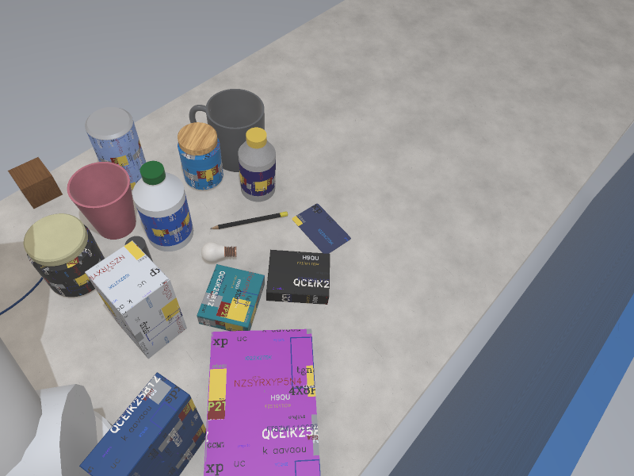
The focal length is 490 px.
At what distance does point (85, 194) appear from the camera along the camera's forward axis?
0.71 m

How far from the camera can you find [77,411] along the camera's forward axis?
1.534ft

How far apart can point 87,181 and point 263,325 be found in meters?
0.33

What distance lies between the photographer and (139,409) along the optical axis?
0.45m

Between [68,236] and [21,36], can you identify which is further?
[21,36]

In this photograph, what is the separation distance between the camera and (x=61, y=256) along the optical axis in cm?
60.8

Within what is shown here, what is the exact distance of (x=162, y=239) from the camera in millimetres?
709

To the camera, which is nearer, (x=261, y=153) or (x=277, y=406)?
(x=277, y=406)

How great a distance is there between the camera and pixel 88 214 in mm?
674

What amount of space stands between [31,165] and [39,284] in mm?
188

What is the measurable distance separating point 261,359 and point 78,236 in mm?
279

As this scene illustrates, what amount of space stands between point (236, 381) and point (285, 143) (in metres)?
0.44

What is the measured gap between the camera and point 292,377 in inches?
24.07

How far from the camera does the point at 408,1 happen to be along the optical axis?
1.16 m

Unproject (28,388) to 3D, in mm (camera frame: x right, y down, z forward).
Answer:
(-242, 126, 413)

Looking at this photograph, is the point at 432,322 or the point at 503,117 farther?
the point at 503,117

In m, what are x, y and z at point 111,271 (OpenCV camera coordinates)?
(-0.232, 0.038, 0.556)
